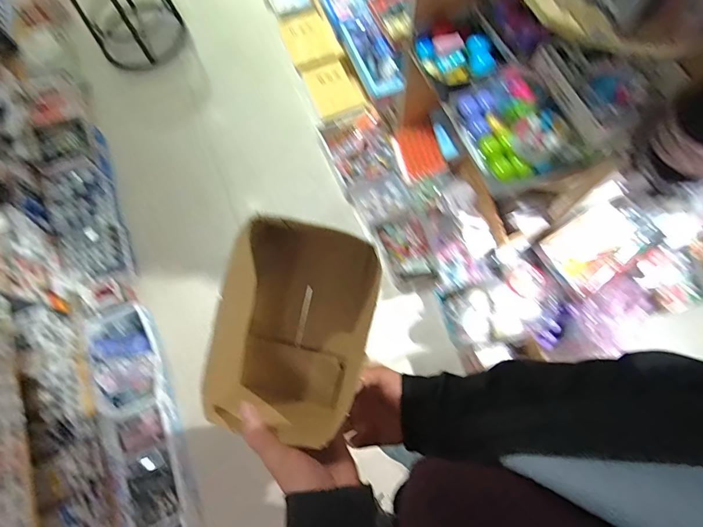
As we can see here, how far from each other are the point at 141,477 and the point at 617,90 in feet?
4.719

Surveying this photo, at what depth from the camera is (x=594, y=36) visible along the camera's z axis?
52.5 cm

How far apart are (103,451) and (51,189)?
908 mm

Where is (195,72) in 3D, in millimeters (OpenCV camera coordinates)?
(-671, -823, 1757)

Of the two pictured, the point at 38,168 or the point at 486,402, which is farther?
the point at 38,168

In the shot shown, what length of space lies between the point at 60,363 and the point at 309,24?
5.052 feet

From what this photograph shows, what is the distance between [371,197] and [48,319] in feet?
3.461

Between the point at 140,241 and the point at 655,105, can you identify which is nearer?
the point at 655,105

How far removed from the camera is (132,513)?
1146 mm

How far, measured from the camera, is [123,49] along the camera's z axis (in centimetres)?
174.0

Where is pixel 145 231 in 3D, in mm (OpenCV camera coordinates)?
(-846, -133, 1678)

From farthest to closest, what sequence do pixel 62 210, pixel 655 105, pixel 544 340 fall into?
pixel 62 210 > pixel 544 340 > pixel 655 105

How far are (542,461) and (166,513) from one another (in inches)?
48.64

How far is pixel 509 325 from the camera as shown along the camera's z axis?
1209 mm

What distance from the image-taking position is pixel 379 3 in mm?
1007

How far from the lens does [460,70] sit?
2.843 feet

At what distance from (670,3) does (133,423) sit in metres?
1.466

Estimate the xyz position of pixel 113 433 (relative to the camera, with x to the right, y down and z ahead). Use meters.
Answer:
(-0.697, 0.499, 1.193)

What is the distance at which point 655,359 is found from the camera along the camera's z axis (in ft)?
1.145

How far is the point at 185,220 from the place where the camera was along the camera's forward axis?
170.3 cm

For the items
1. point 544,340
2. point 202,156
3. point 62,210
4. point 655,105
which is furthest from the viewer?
point 202,156

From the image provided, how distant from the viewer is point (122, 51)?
1747 millimetres

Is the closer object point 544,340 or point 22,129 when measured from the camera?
point 544,340
